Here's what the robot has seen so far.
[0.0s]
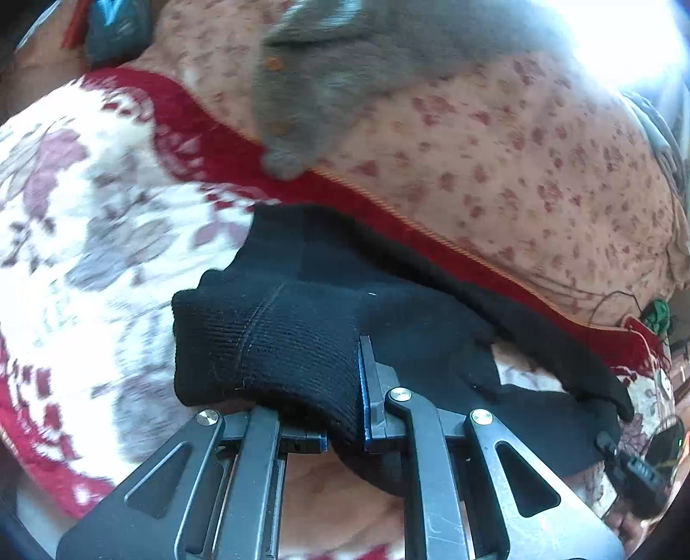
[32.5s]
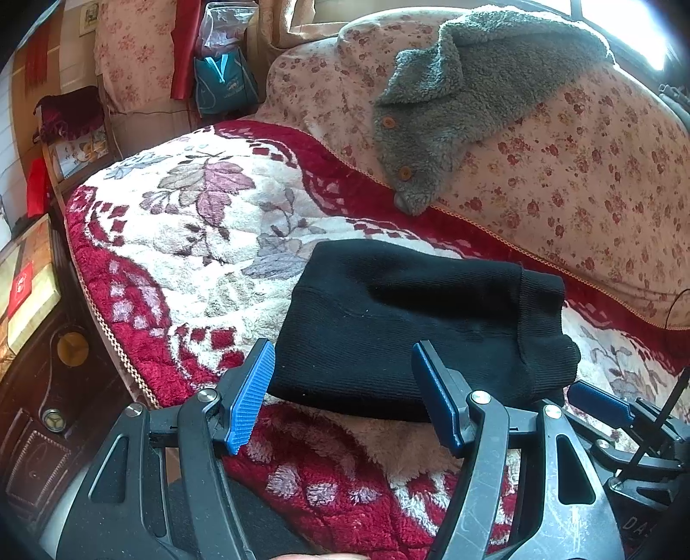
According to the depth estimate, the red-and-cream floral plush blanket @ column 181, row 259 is 0.292 m from the camera.
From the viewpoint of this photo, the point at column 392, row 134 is 0.462 m away.
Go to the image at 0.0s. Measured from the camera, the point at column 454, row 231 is 0.379 m away.
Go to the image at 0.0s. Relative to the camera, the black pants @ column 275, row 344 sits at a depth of 0.084 m.
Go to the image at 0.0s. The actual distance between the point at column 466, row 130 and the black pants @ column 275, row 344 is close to 0.420 m.
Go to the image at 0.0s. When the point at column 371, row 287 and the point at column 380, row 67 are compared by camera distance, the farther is the point at column 380, row 67.
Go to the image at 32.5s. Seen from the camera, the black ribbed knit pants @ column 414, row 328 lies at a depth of 0.187 m.
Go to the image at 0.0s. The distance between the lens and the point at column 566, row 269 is 0.368 m.
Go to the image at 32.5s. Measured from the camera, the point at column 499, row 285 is 0.191 m away.
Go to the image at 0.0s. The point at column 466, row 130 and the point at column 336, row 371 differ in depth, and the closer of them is the point at column 336, row 371.
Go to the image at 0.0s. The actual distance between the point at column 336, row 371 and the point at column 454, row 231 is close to 0.358 m.
